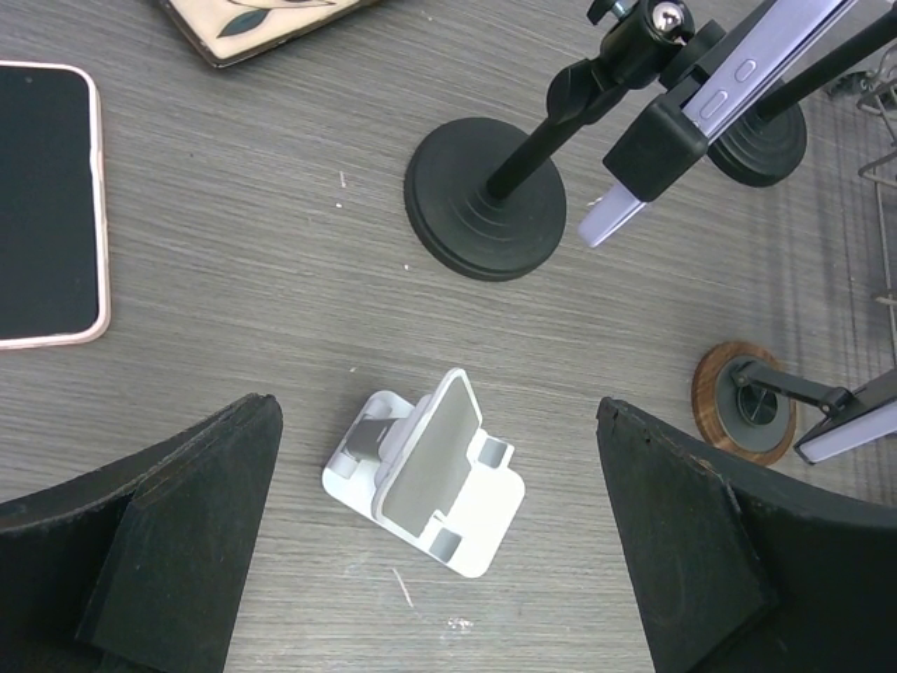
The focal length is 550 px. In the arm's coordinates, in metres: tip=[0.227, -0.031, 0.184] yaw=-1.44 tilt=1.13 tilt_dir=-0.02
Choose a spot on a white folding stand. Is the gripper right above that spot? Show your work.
White folding stand: at (418, 468)
Spot straight below the gripper: (355, 434)
Gap right in the image ≈ 0.013 m
Gap up in the image ≈ -0.017 m
Image right, in the arm's axes = (cos(yaw), sin(yaw)) = (cos(-1.44), sin(-1.44)) = (0.130, -0.991)
Image up, in the arm's axes = (-sin(yaw), cos(yaw)) = (0.991, 0.130)
Move = gap right * image right + gap up * image up = 0.013 * (0.130, -0.991) + (-0.017) * (0.991, 0.130) = (-0.015, -0.015) m
Goal = tip + move = (0.227, -0.031) + (-0.015, -0.015) = (0.212, -0.046) m
Distance to move = sqrt((-0.015)^2 + (-0.015)^2) = 0.021 m
Lined up (within 0.02 m)? 0.021 >= 0.02, so no
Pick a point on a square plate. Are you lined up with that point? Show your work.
Square plate: at (229, 31)
Spot straight below the gripper: (355, 434)
Gap right in the image ≈ -0.081 m
Gap up in the image ≈ 0.230 m
Image right, in the arm's axes = (cos(yaw), sin(yaw)) = (cos(-1.44), sin(-1.44)) = (0.130, -0.991)
Image up, in the arm's axes = (-sin(yaw), cos(yaw)) = (0.991, 0.130)
Move = gap right * image right + gap up * image up = -0.081 * (0.130, -0.991) + 0.230 * (0.991, 0.130) = (0.217, 0.110) m
Goal = tip + move = (0.227, -0.031) + (0.217, 0.110) = (0.444, 0.079) m
Distance to move = sqrt(0.217^2 + 0.110^2) = 0.243 m
Lined up (within 0.02 m)? 0.243 >= 0.02, so no
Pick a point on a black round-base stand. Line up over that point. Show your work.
Black round-base stand: at (484, 237)
Spot straight below the gripper: (355, 434)
Gap right in the image ≈ 0.078 m
Gap up in the image ≈ 0.123 m
Image right, in the arm's axes = (cos(yaw), sin(yaw)) = (cos(-1.44), sin(-1.44)) = (0.130, -0.991)
Image up, in the arm's axes = (-sin(yaw), cos(yaw)) = (0.991, 0.130)
Move = gap right * image right + gap up * image up = 0.078 * (0.130, -0.991) + 0.123 * (0.991, 0.130) = (0.132, -0.061) m
Goal = tip + move = (0.227, -0.031) + (0.132, -0.061) = (0.359, -0.092) m
Distance to move = sqrt(0.132^2 + (-0.061)^2) = 0.145 m
Already lined up (within 0.02 m)? 0.145 >= 0.02, so no
